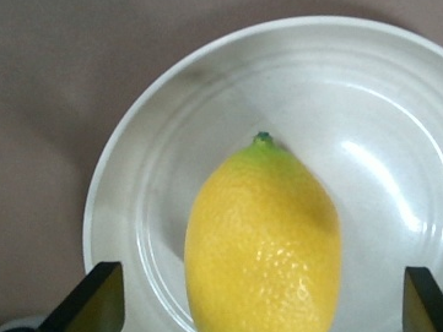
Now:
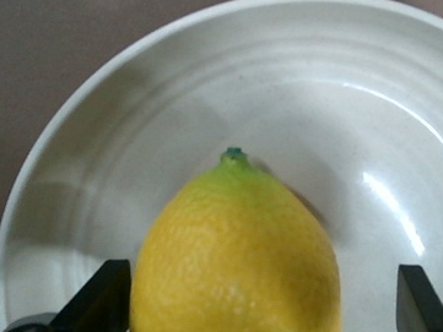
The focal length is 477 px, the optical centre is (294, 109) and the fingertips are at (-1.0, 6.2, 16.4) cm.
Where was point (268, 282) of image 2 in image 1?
[288, 228]
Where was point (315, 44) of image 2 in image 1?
[327, 54]
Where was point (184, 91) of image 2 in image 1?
[224, 88]
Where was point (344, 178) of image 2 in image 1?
[347, 157]
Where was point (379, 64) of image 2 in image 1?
[377, 69]
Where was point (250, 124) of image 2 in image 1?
[275, 113]
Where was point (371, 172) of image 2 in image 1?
[368, 153]
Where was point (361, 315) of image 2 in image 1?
[358, 267]
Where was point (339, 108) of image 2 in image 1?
[344, 103]
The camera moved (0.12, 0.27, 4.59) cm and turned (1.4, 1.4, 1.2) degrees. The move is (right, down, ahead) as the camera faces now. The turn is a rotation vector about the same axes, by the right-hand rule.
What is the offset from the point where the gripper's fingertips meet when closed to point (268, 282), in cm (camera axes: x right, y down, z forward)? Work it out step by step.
Same point in image 1: (288, 228)
Lens distortion: small
Without the rotation = (288, 228) rotated by (-1.4, -1.4, -1.2) degrees = (279, 241)
Parallax in y = 241 − 282 = -41 px
Pixels from centre = 241 − 109 = 132 px
Depth = (focal length × move down − pixels from centre × move ahead) ÷ parallax = (477 × 0.27 − 132 × 4.59) ÷ (-41) = (128.79 − 605.88) ÷ (-41) = -477.09 ÷ (-41) = 11.6 cm
Right of the camera = (x − centre x) × depth ÷ focal length = (268 − 294) × 11.6 ÷ 477 = -0.6 cm
Down from the camera = (y − centre y) × depth ÷ focal length = (282 − 109) × 11.6 ÷ 477 = 4.2 cm
From the fingertips = (right, down, depth) − fingertips = (-0.6, 4.2, 11.6) − (-1.0, 6.2, 16.4) = (0.4, -2.0, -4.8) cm
Between the fingers? no
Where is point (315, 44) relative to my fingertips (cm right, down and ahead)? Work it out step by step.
Same point in image 1: (327, 54)
Lens distortion: small
Without the rotation = (327, 54) rotated by (-1.4, -1.4, -1.2) degrees = (314, 65)
Parallax in y = 65 − 44 = 21 px
Pixels from centre = 65 − 109 = -44 px
Depth = (focal length × move down − pixels from centre × move ahead) ÷ parallax = (477 × 0.27 − (-44) × 4.59) ÷ 21 = (128.79 − (-201.96)) ÷ 21 = 330.75 ÷ 21 = 15.8 cm
Right of the camera = (x − centre x) × depth ÷ focal length = (315 − 294) × 15.8 ÷ 477 = 0.7 cm
Down from the camera = (y − centre y) × depth ÷ focal length = (44 − 109) × 15.8 ÷ 477 = -2.2 cm
From the fingertips = (right, down, depth) − fingertips = (0.7, -2.2, 15.8) − (-1.0, 6.2, 16.4) = (1.7, -8.4, -0.6) cm
Between the fingers? no
